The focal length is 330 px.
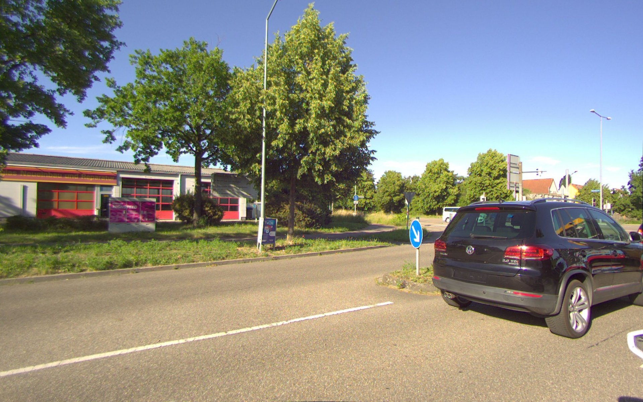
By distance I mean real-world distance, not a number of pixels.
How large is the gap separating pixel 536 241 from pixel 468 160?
2524 inches

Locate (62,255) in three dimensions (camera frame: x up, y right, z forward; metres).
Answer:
(-1.31, -6.87, 8.67)

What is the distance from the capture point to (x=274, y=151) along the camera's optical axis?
41.3 ft

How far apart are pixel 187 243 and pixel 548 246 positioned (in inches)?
413

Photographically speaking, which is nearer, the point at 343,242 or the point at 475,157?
the point at 343,242

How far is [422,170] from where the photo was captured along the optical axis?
7314cm

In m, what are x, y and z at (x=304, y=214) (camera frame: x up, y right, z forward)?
(-0.72, -1.26, 21.83)

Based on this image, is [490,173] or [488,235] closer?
[488,235]

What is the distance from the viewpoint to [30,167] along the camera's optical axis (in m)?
23.9

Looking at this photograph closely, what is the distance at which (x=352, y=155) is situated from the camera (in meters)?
14.3

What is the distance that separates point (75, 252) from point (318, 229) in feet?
45.9

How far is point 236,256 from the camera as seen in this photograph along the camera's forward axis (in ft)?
33.8

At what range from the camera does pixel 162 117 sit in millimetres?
16679

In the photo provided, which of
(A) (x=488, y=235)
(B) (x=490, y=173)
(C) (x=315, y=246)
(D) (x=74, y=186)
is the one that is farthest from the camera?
(B) (x=490, y=173)

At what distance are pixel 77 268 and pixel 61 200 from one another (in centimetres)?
2207

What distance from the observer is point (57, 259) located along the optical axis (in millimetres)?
8258

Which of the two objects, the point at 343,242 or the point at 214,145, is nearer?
the point at 343,242

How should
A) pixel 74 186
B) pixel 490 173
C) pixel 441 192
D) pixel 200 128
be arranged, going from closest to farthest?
pixel 200 128 → pixel 74 186 → pixel 490 173 → pixel 441 192

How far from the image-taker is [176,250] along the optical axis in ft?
33.3

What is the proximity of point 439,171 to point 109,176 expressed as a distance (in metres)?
60.2

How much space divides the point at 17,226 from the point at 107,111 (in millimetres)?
6618

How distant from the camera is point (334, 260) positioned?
9952mm

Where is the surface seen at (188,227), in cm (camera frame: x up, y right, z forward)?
(-125, -744, 1810)
